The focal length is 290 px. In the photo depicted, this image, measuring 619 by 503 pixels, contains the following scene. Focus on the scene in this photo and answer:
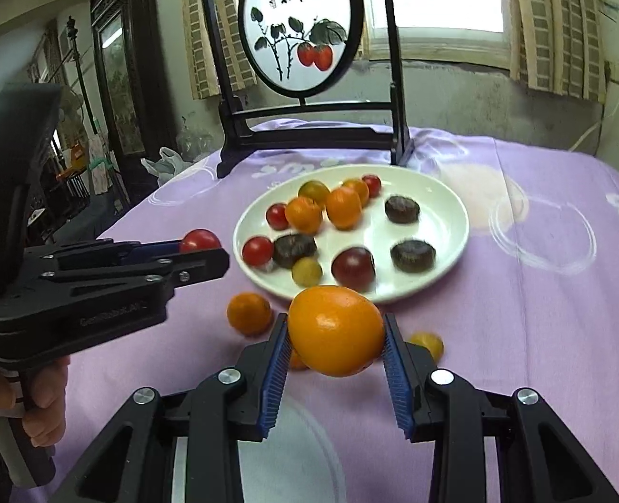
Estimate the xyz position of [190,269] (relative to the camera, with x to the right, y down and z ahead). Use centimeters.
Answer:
(-6.3, 1.0, 14.6)

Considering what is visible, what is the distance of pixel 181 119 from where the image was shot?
58.13 inches

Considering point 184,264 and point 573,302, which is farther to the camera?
point 573,302

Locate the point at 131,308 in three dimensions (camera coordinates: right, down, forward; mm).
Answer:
(-67, 21, 94)

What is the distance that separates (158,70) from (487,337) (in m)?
1.781

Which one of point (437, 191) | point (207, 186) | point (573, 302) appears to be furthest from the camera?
point (207, 186)

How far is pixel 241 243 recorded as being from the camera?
31.4 centimetres

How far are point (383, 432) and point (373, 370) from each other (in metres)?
0.051

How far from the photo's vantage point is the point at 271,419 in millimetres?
73

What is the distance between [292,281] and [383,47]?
987 millimetres

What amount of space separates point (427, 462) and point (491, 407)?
0.125m

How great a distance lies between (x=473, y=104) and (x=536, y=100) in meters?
0.246

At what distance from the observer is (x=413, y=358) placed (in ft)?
0.277

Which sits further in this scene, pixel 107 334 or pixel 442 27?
pixel 442 27

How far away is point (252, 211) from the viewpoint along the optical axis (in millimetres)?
362

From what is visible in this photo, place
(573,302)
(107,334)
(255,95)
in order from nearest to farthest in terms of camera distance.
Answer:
1. (107,334)
2. (573,302)
3. (255,95)

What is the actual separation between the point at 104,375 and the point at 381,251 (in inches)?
12.96

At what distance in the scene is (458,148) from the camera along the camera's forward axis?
0.448 meters

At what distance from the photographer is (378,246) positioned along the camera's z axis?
30.7 cm

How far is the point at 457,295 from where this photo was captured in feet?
0.787

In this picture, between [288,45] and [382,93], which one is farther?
[382,93]

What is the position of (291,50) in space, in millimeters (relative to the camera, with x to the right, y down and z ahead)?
(-38, -340, 413)

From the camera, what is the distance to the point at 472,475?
39mm
